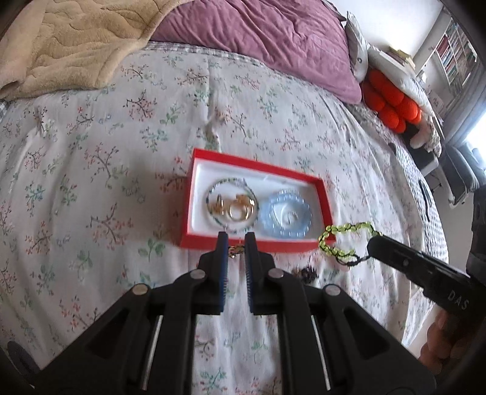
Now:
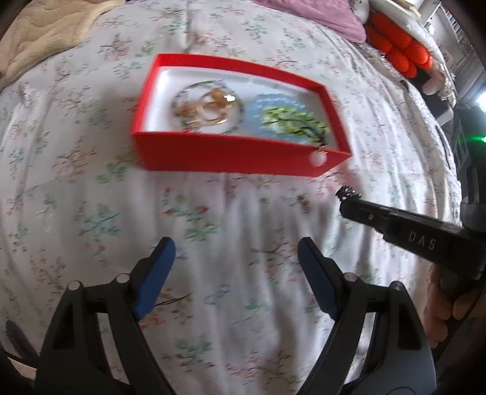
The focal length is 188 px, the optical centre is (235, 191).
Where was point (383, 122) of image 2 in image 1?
[367, 192]
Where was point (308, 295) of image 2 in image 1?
hidden
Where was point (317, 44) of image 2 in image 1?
[318, 119]
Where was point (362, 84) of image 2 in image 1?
[353, 156]
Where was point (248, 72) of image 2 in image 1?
[264, 170]
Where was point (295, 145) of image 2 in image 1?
[295, 242]
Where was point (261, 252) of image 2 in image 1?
hidden
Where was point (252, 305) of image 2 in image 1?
[256, 346]
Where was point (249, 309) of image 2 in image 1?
[254, 348]
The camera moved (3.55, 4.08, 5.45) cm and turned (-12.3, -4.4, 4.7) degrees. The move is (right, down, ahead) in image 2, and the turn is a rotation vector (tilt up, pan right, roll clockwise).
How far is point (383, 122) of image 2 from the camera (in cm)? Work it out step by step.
Same point in image 1: (367, 192)
Lens distortion: too large to triangulate
Estimated depth ~ 27.2 cm
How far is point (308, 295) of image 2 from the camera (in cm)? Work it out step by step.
Same point in image 1: hidden, so can't triangulate
Estimated depth ~ 14.5 cm
